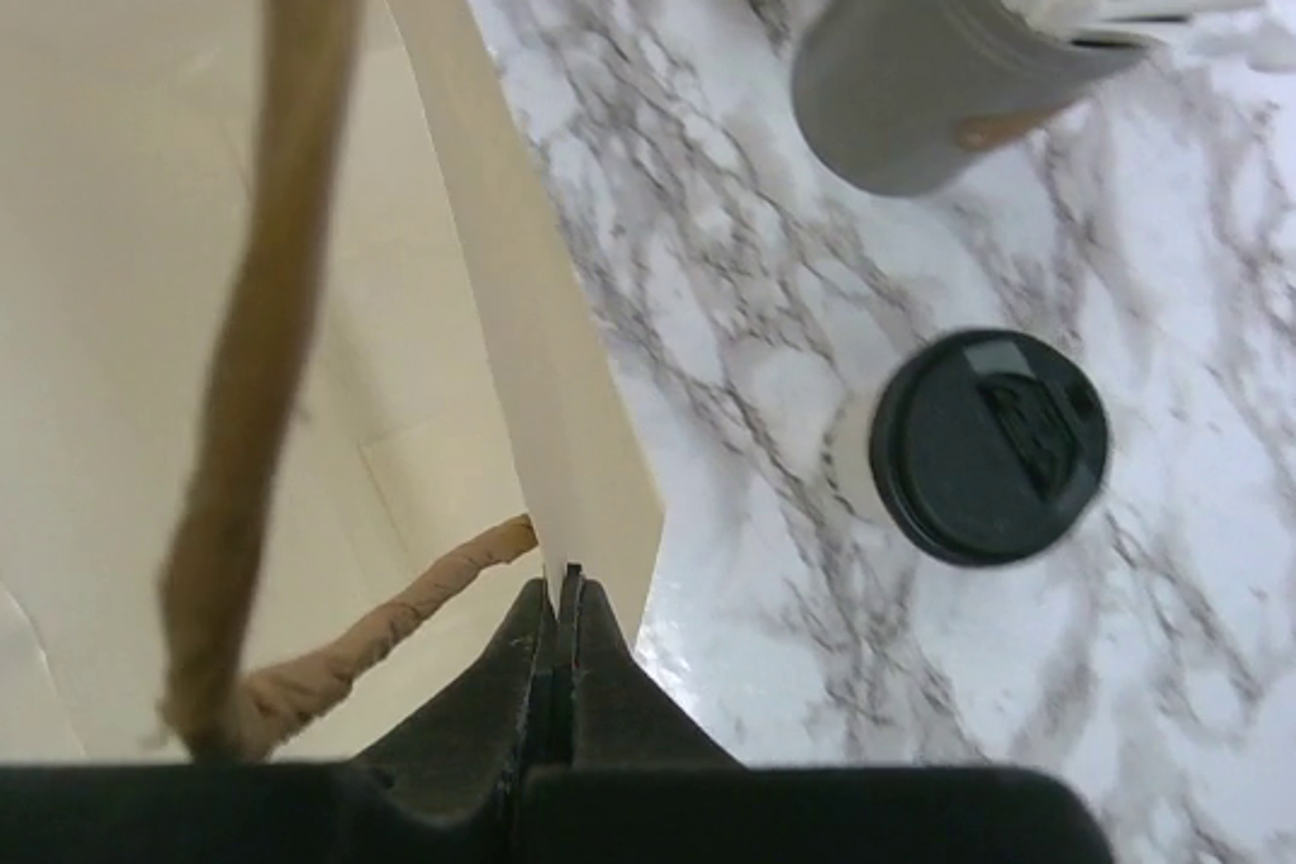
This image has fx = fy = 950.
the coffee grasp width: 8.7cm
